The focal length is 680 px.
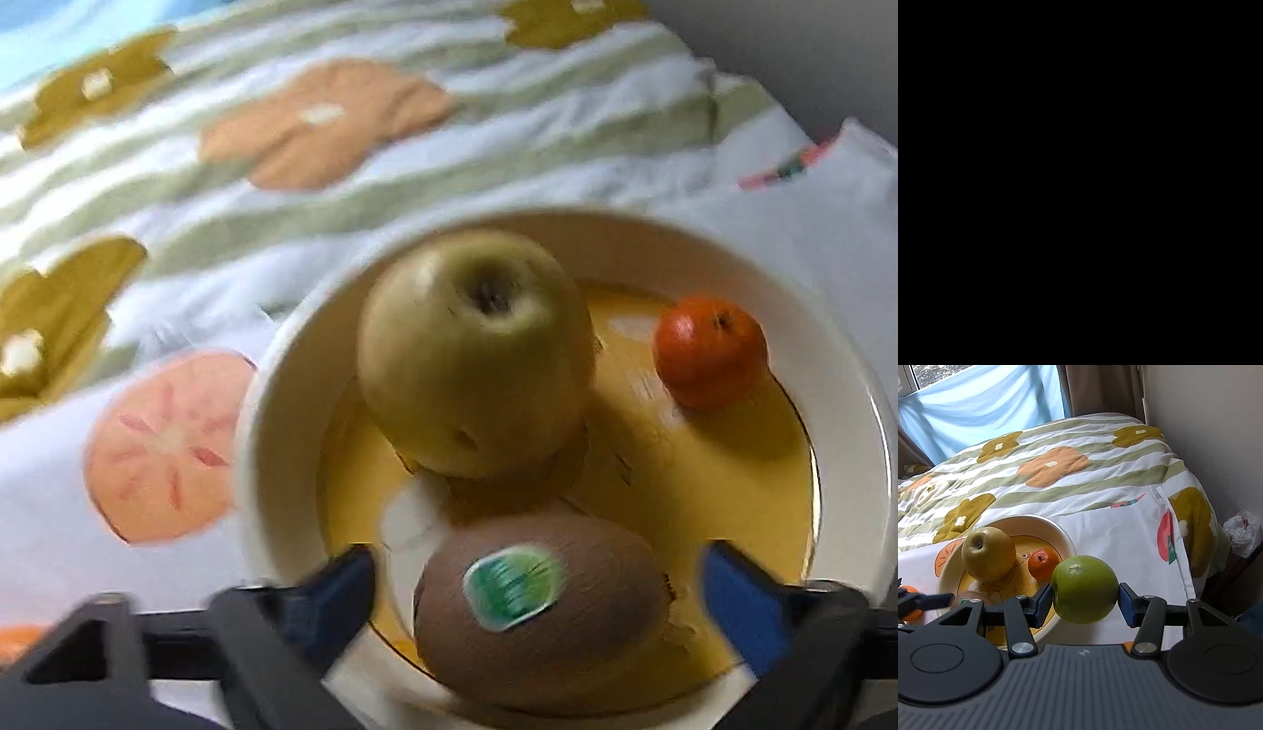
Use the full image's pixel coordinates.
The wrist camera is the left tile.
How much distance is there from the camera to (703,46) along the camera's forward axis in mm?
965

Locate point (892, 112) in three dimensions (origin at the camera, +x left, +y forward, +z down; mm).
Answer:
(-545, 676, -333)

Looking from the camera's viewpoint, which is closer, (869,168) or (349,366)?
(349,366)

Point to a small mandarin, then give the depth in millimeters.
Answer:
(710, 350), 202 millimeters

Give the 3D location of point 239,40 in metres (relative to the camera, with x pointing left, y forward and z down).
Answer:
(0.324, 0.896, -0.482)

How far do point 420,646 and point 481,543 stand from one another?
30mm

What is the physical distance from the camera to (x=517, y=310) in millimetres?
180

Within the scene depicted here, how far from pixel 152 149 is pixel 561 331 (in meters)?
0.73

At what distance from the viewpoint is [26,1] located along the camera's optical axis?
1.05m

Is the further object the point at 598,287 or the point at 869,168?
the point at 869,168

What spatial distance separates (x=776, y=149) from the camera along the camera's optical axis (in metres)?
0.58

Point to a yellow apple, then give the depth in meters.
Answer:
(475, 353), 0.175 meters

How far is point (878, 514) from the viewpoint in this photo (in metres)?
0.16

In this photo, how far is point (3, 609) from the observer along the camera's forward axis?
201 mm

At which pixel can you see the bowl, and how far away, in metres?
(869, 426), 0.179 metres

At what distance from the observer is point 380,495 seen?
21.1cm

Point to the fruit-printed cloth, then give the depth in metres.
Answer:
[897, 198], 0.269 metres

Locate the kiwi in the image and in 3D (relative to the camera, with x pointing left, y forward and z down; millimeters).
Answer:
[539,610], at (-19, 144, 55)

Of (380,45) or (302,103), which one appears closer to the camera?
(302,103)

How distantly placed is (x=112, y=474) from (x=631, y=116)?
609mm

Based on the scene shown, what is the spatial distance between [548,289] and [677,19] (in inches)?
41.23

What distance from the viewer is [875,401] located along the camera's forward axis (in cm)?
18.0
